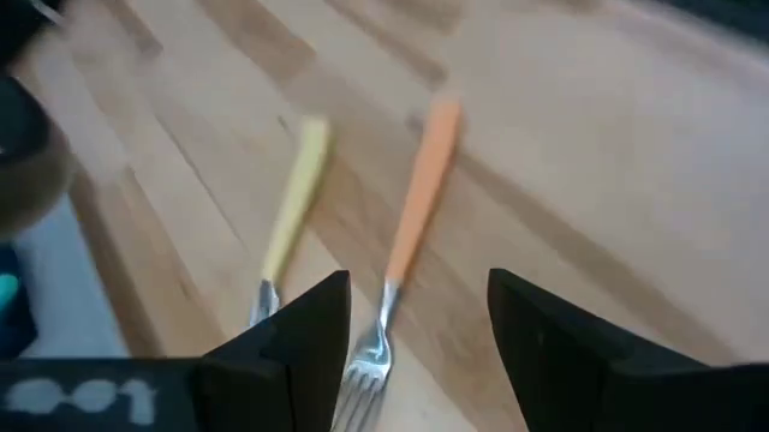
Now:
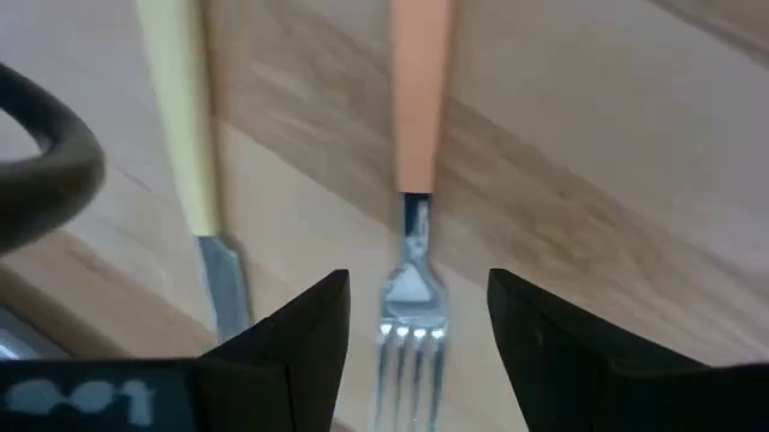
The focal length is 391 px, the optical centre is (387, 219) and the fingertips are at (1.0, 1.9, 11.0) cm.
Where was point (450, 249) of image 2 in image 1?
[402, 324]
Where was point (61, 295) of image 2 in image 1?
[151, 306]
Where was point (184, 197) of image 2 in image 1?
[268, 257]
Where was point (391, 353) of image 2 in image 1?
[348, 388]
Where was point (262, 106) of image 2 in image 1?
[331, 223]
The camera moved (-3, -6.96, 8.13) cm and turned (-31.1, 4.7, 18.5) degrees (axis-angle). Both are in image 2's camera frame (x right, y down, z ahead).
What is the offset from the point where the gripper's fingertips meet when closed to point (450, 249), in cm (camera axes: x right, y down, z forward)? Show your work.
Same point in image 1: (402, 324)
Lens distortion: small
Corrected for the turn = (402, 324) rotated by (31.1, -4.7, -18.5) degrees = (367, 105)
Shift in y = 105 − 249 = -144 px
Pixels from centre = 105 − 219 = -114 px
Depth = (focal length × move down − pixels from centre × move ahead) / shift = (391 × (-6.96) − (-114) × 8.13) / (-144) = (-2721.36 − (-926.82)) / (-144) = -1794.54 / (-144) = 12.5 cm
Right of the camera = (x − centre x) × depth / focal length = (450 − 387) × 12.5 / 391 = 2.0 cm
Down from the camera = (y − centre y) × depth / focal length = (249 − 219) × 12.5 / 391 = 1.0 cm
Offset = (right, down, depth) − fingertips = (2.0, 1.0, 12.5) − (1.0, 1.9, 11.0) = (1.0, -0.9, 1.5) cm
Is that point where the fingertips would close? no
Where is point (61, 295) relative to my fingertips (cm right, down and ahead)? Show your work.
Same point in image 1: (151, 306)
Lens distortion: small
Corrected for the turn = (151, 306) rotated by (31.1, -4.7, -18.5) degrees = (118, 171)
Shift in y = 171 − 295 = -124 px
Pixels from centre = 171 − 219 = -48 px
Depth = (focal length × move down − pixels from centre × move ahead) / shift = (391 × (-6.96) − (-48) × 8.13) / (-124) = (-2721.36 − (-390.24)) / (-124) = -2331.12 / (-124) = 18.8 cm
Right of the camera ≈ -15.9 cm
Down from the camera ≈ 3.7 cm
Offset = (right, down, depth) − fingertips = (-15.9, 3.7, 18.8) − (1.0, 1.9, 11.0) = (-16.9, 1.8, 7.8) cm
Is that point where the fingertips would close? no
